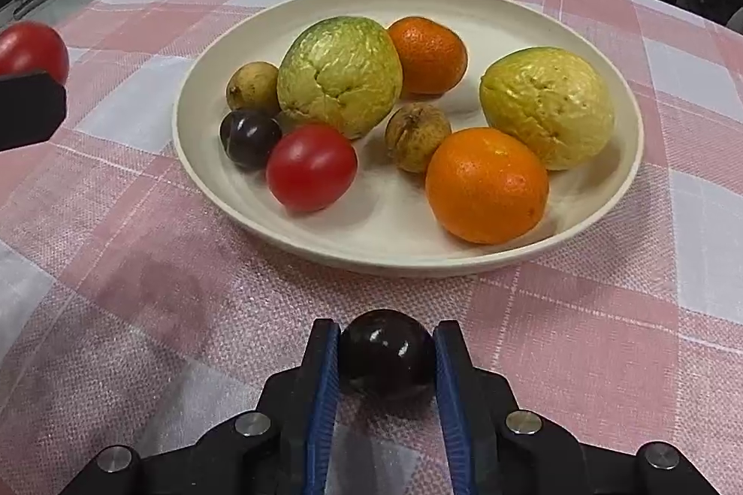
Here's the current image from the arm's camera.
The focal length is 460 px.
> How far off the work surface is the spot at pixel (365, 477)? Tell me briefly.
The spot at pixel (365, 477) is 0.0in above the work surface.
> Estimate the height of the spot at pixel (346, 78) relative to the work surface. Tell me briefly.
Relative to the work surface, the height of the spot at pixel (346, 78) is 1.6in.
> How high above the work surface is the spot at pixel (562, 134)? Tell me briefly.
Relative to the work surface, the height of the spot at pixel (562, 134) is 1.3in.
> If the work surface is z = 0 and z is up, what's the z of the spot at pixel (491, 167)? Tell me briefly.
Relative to the work surface, the height of the spot at pixel (491, 167) is 1.3in.
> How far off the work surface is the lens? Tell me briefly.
The camera is 5.0in above the work surface.
